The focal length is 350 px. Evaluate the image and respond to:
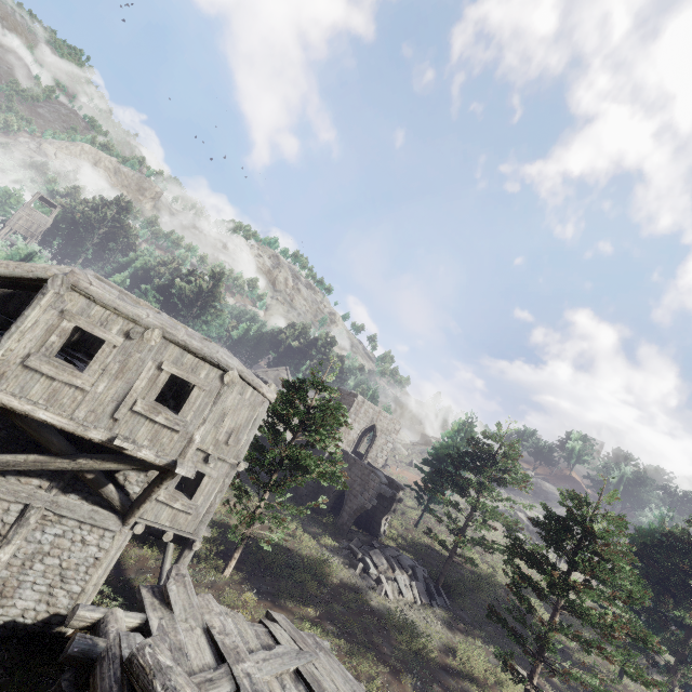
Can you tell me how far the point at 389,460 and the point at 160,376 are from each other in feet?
206

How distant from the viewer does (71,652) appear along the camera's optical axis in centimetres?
461

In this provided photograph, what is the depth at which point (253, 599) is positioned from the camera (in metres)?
13.9

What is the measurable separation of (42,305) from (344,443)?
24227 millimetres

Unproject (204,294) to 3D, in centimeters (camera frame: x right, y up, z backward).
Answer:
(-2040, 743, -5003)

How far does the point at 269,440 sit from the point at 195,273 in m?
40.0

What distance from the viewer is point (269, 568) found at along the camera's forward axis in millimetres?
17094

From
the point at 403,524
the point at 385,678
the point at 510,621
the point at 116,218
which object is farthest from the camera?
the point at 116,218

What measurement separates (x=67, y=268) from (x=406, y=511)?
34431 millimetres

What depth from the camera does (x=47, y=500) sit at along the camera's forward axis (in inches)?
376

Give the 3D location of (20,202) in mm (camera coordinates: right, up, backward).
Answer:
(-65718, 28881, -69750)

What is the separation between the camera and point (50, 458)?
877 centimetres

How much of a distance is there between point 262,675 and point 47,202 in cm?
6738

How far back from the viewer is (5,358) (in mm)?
7508

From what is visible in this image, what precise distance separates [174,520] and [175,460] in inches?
151

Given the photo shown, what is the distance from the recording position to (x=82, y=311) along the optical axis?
322 inches

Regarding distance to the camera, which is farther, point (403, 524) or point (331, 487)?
point (403, 524)

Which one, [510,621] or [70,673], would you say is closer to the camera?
[70,673]

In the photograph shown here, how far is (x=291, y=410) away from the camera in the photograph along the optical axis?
14.9m

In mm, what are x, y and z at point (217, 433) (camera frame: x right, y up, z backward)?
(-4429, -3009, -11961)

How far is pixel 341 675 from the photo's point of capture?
22.0ft

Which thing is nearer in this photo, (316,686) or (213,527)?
(316,686)

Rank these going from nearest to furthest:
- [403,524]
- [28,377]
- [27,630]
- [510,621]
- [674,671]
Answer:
1. [28,377]
2. [27,630]
3. [674,671]
4. [510,621]
5. [403,524]
